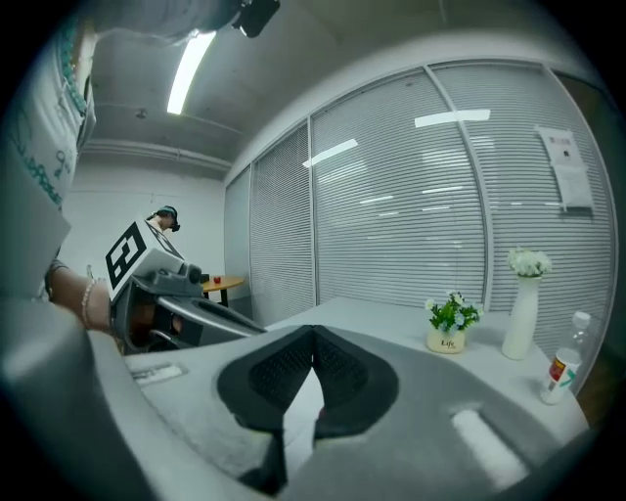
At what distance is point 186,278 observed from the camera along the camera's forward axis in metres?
0.127

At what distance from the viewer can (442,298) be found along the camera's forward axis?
0.625m

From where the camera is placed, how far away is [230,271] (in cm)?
244.1

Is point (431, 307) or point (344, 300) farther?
point (344, 300)

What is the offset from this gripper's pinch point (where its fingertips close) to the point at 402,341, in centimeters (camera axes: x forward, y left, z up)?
(32.0, -32.1, -26.9)

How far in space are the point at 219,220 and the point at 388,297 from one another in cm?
312.4

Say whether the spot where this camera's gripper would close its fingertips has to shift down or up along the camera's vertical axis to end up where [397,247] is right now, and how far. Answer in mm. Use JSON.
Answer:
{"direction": "up", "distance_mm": 72}

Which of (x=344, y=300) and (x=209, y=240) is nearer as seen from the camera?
(x=344, y=300)

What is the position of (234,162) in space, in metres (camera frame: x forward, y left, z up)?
(2.419, 1.553, 1.708)

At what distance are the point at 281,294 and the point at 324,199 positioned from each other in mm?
1030

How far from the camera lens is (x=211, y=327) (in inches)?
3.40

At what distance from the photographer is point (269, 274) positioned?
5.305 feet

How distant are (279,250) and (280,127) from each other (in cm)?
154.1

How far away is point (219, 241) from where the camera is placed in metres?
2.634

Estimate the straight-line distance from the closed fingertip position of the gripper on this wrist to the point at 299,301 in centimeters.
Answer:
128.5

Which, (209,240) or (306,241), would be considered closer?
(306,241)

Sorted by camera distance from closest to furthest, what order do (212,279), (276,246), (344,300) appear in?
(344,300) → (276,246) → (212,279)

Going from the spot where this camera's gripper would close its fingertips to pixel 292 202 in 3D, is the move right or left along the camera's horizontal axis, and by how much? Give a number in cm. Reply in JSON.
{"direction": "left", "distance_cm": 19.3}

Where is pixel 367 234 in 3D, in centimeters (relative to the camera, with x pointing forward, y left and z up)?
(91.8, -34.7, 10.3)

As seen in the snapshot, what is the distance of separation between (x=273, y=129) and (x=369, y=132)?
140.7 centimetres

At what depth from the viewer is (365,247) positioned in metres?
0.926

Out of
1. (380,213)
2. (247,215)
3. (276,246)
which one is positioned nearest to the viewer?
(380,213)

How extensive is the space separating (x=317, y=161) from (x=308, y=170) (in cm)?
11.2

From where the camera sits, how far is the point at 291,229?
1.368 m

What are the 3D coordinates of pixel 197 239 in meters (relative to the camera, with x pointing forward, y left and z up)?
(2.350, 2.207, 0.209)

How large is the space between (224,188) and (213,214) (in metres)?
0.633

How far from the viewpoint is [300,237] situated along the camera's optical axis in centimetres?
129.6
